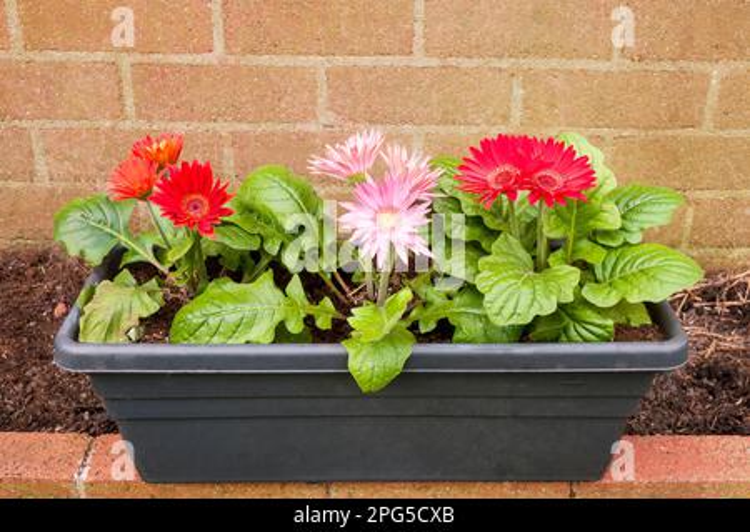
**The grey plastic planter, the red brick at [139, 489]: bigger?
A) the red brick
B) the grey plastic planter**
B

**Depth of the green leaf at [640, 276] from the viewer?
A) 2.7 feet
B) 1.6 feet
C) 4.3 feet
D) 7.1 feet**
C

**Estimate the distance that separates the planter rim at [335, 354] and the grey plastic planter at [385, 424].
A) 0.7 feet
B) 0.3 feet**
B

